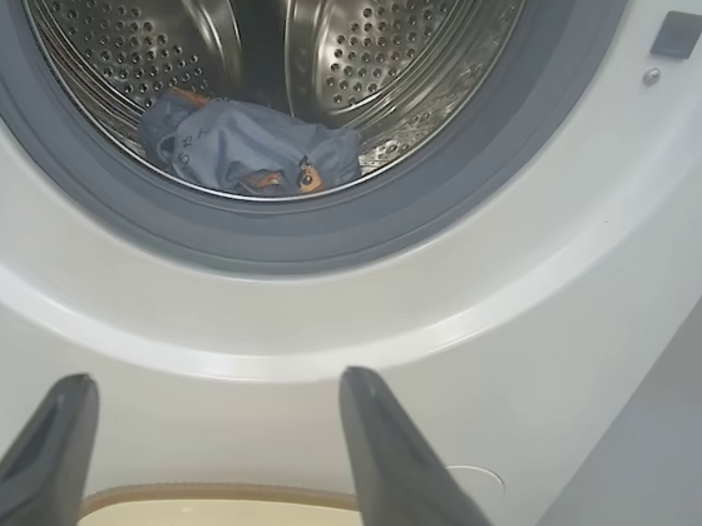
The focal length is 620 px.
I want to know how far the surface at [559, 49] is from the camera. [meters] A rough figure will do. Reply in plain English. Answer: The depth is 0.34 m.
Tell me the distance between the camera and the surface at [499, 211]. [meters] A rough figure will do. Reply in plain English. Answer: Close to 0.39 m.
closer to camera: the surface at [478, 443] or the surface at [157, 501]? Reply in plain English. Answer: The surface at [157, 501] sits closer.
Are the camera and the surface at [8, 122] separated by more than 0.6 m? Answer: no
